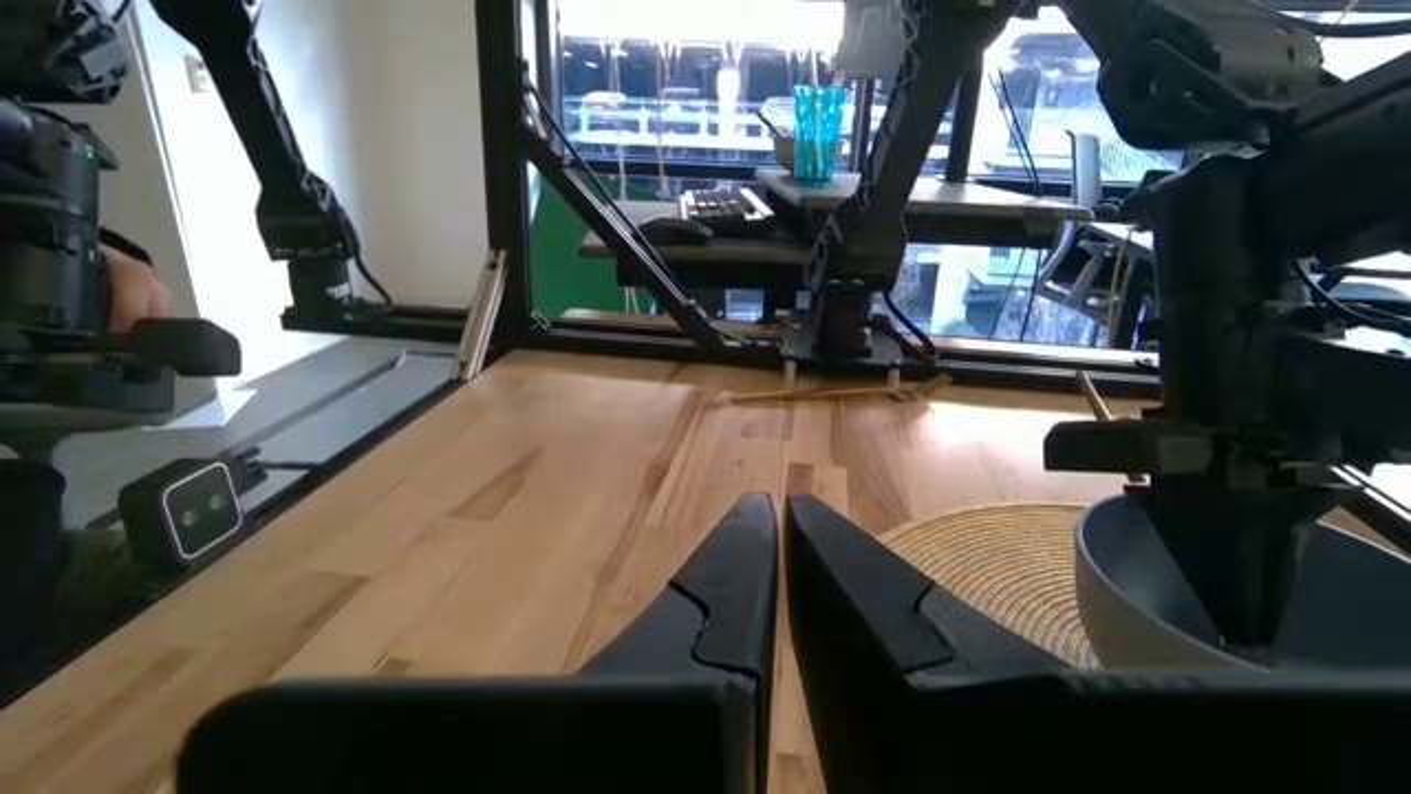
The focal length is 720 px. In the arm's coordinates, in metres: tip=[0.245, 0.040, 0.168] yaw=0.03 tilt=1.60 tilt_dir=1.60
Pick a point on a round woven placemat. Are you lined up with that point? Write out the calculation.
Round woven placemat: pixel (993, 552)
Spot straight below the gripper: below the picture
Gap right in the picture ~ 0.163 m
Gap up in the picture ~ 0.288 m
Picture right, in the arm's axes = (cos(yaw), sin(yaw)) = (cos(0.03), sin(0.03)) = (1.000, 0.030)
Picture up, in the arm's axes = (-sin(yaw), cos(yaw)) = (-0.030, 1.000)
Move = gap right * picture right + gap up * picture up = 0.163 * (1.000, 0.030) + 0.288 * (-0.030, 1.000) = (0.154, 0.293) m
Target = tip + move = (0.245, 0.040) + (0.154, 0.293) = (0.399, 0.333) m
Distance to move = sqrt(0.154**2 + 0.293**2) = 0.331 m
Lined up (within 0.02 m)? 0.331 >= 0.02, so no
